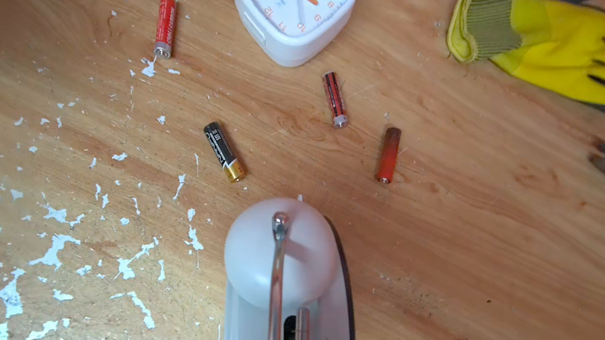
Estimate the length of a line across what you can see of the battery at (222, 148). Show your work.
Physical size ≈ 5.0 cm
Edges: (208, 123), (239, 180)
Size in the image = √((239 − 208)² + (180 − 123)²) = 65 px
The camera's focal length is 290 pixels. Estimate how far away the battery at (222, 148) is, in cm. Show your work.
Distance = focal length × physical size / size in the image = 290 × 5.0 / 65 = 22.3 cm
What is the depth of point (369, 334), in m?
0.249
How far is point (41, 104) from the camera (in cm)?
23.4
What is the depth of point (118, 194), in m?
0.234
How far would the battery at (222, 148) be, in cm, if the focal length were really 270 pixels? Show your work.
Distance = focal length × physical size / size in the image = 270 × 5.0 / 65 = 20.8 cm
